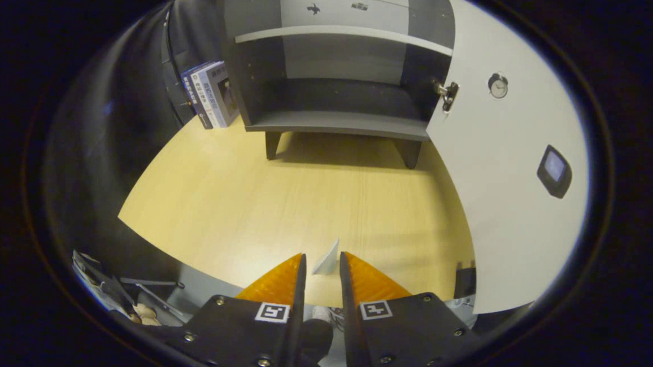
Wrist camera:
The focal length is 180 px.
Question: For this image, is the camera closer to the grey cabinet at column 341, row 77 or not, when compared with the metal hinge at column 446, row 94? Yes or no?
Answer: no

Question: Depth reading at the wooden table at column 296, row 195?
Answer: roughly 35.9 cm

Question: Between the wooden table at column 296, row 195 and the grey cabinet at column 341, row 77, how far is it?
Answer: roughly 45.0 cm

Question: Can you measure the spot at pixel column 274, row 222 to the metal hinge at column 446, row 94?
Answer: roughly 38.8 cm

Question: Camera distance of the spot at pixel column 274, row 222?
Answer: roughly 32.5 cm

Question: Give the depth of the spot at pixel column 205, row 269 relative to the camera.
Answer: roughly 25.7 cm

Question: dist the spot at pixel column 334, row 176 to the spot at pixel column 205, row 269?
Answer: roughly 34.0 cm

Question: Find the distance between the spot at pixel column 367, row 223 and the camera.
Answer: roughly 31.9 cm

